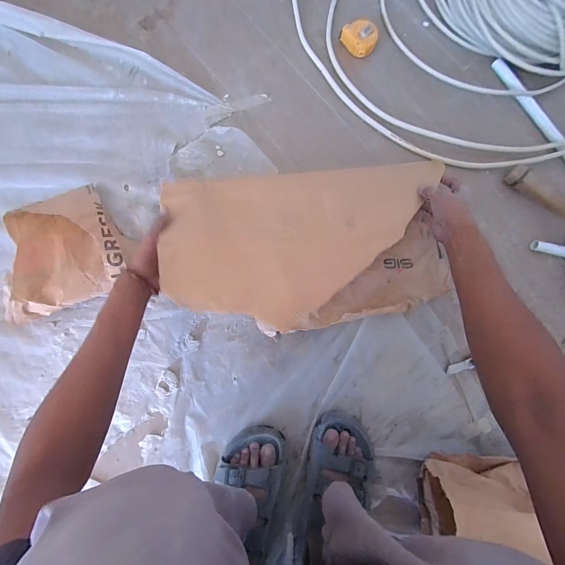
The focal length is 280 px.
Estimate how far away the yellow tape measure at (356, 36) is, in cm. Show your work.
Opposite edges: (359, 19), (359, 58)
Physical size ≈ 8.6 cm
Apparent size = 58 - 19 = 39 px
Depth = focal length * physical size / apparent size = 280 * 8.6 / 39 = 61.7 cm
